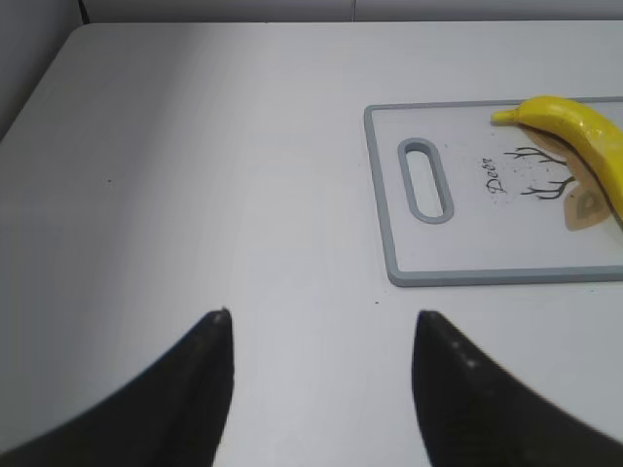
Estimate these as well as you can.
what depth is point (398, 147) at
Measure in cm.
=> 48.6
How far away from the viewer does point (349, 338) sit? Measure in cm.
=> 36.3
Which is farther from the spot the photo was taken from, point (515, 432) or point (486, 121)?
=> point (486, 121)
